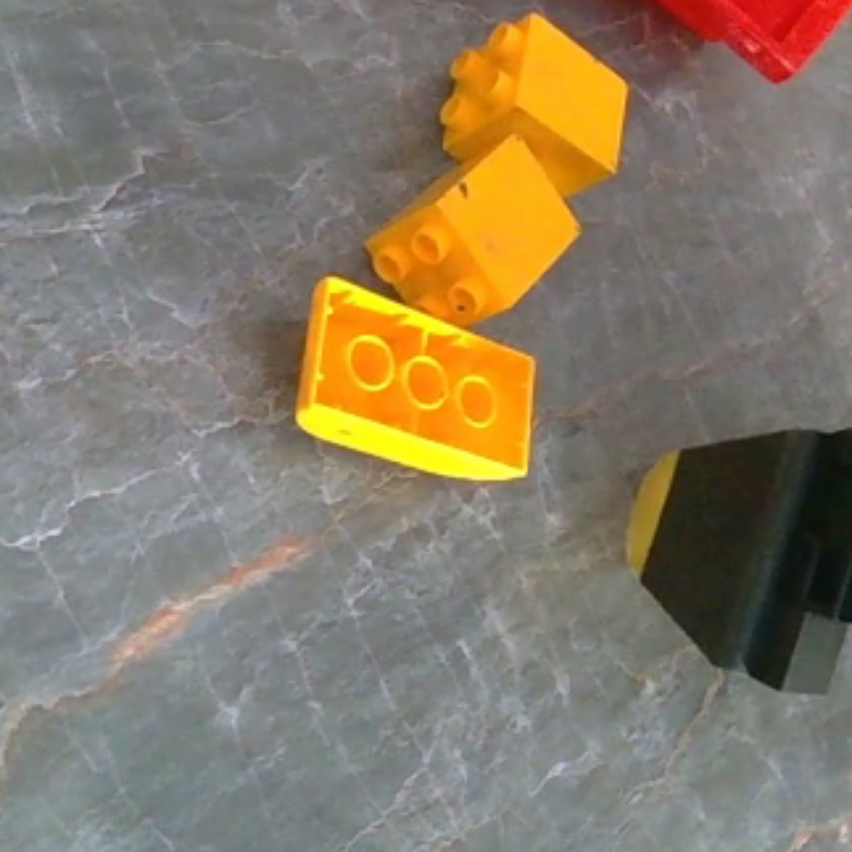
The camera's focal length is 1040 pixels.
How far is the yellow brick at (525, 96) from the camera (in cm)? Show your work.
Actual size ≈ 4.9 cm
Endpoints: (454, 73), (620, 127)
Apparent size = √((620 − 454)² + (127 − 73)²) = 175 px
Depth = focal length × actual size / apparent size = 1040 × 4.9 / 175 = 29.1 cm
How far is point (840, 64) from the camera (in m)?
0.45
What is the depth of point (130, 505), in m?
0.22
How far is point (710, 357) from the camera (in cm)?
35.0
